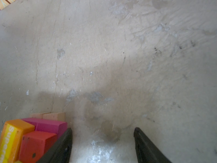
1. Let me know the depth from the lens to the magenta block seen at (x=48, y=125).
~9.5 centimetres
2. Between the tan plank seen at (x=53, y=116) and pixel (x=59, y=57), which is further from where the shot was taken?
pixel (x=59, y=57)
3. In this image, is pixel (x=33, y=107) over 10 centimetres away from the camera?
yes
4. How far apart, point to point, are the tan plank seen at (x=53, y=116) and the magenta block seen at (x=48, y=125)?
~1.8 centimetres
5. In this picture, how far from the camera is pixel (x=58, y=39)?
~15.3 centimetres
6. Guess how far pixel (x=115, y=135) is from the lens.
~10.7 centimetres
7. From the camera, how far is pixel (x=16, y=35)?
~18.4 centimetres
